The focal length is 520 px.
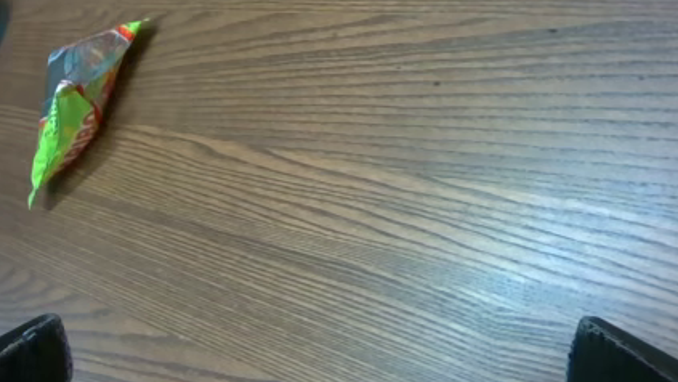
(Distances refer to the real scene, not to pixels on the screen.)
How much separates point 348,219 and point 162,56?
0.258 metres

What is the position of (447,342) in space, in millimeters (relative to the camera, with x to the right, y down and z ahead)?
(68, 95, 338)

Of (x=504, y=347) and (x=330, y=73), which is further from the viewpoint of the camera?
(x=330, y=73)

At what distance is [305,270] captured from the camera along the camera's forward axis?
38.7 centimetres

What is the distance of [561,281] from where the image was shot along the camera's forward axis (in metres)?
0.318

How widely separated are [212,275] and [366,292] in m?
0.131

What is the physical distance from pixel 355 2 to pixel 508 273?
0.787 ft

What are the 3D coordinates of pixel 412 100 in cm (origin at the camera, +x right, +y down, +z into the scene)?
(5.4, -6.7, 37.9)

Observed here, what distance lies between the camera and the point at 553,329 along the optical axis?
31.6 cm

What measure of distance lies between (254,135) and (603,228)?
263mm

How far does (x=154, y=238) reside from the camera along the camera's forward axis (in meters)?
0.450

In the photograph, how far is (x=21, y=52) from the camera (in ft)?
1.934

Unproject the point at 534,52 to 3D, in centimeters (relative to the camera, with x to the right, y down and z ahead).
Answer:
(13.2, -9.4, 35.0)

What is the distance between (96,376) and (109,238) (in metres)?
0.118

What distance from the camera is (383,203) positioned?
1.223ft

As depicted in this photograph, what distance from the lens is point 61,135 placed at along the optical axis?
1.473 ft

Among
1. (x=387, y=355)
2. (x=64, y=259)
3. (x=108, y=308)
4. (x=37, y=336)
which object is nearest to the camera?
(x=37, y=336)

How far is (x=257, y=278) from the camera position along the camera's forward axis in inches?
15.80

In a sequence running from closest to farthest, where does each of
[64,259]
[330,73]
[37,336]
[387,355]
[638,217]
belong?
[37,336] → [638,217] → [387,355] → [330,73] → [64,259]

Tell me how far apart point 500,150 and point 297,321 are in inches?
7.32

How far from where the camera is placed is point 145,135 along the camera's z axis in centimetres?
47.9

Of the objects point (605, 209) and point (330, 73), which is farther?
point (330, 73)

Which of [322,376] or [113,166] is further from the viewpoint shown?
[113,166]
